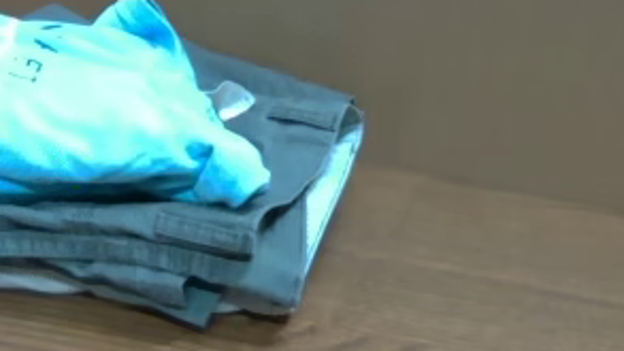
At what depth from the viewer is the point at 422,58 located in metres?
0.57

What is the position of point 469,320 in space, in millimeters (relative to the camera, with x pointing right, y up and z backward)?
(99, -91, -420)

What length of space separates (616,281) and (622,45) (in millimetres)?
190

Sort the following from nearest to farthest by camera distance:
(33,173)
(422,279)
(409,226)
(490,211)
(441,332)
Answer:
(33,173) → (441,332) → (422,279) → (409,226) → (490,211)

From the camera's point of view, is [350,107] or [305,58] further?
[305,58]

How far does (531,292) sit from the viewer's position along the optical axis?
18.02 inches

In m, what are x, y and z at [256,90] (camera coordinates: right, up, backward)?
(-0.037, 0.060, -0.519)

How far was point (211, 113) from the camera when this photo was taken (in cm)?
40.3

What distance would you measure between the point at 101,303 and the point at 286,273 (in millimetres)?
112

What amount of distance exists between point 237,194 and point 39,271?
0.12 metres

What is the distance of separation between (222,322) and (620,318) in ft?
0.87

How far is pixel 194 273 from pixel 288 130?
0.14 meters

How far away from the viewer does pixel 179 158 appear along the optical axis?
344 millimetres

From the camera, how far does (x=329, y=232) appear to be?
502mm

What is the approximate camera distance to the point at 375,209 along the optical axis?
543mm

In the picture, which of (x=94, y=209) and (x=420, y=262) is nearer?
(x=94, y=209)

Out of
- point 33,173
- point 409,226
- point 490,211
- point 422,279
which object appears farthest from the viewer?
point 490,211

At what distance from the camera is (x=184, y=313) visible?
0.37 meters

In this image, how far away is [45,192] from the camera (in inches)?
14.12

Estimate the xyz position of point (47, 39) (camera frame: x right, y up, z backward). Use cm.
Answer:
(-15.7, 8.0, -45.6)

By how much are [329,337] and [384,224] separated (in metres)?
0.15

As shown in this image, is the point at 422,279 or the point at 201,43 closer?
the point at 422,279

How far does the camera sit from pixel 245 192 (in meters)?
0.34
